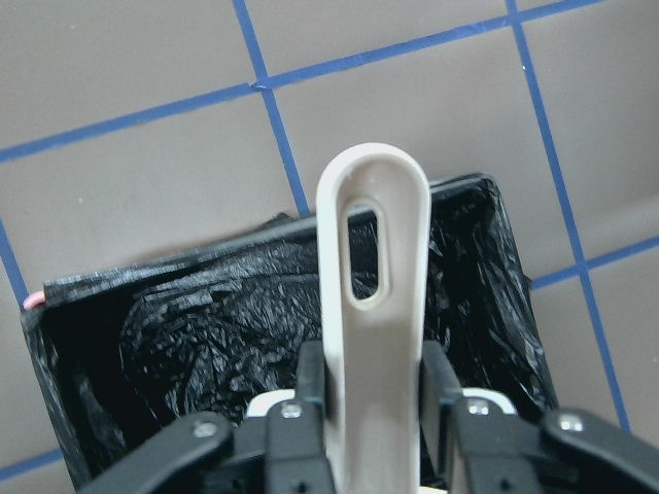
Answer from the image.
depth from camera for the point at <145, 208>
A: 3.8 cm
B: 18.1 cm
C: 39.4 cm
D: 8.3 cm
C
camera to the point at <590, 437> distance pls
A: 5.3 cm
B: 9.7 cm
B
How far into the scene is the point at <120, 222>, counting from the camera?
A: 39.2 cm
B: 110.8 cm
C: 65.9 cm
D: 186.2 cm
A
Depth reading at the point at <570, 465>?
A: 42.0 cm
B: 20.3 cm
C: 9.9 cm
C
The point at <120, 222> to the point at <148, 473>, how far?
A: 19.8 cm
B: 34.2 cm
B
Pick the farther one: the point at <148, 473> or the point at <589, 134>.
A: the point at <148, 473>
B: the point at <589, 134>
B
